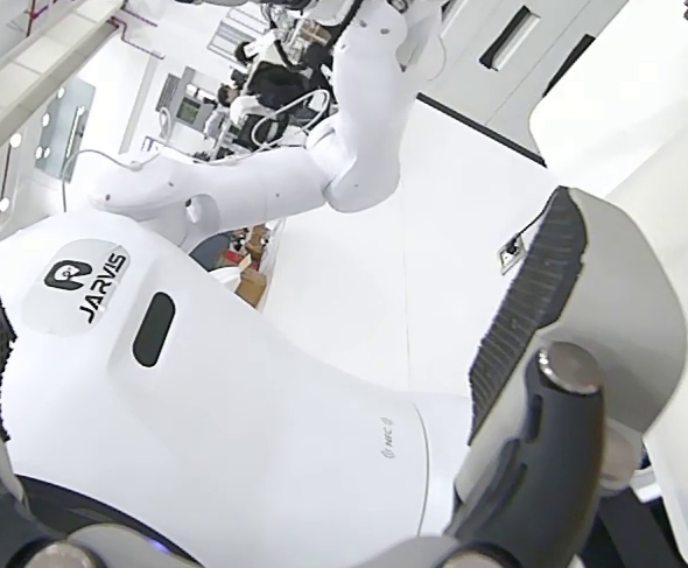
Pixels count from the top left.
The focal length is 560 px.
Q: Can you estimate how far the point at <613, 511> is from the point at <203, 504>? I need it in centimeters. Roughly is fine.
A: I'd say 35 cm.
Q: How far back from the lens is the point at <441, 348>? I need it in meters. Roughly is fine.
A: Its depth is about 3.03 m.
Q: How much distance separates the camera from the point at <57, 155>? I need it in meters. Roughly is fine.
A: About 5.66 m from the camera.
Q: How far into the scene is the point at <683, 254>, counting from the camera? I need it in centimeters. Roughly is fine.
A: Roughly 54 cm.
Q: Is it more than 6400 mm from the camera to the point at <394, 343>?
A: no
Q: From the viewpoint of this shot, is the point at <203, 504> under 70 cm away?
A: yes
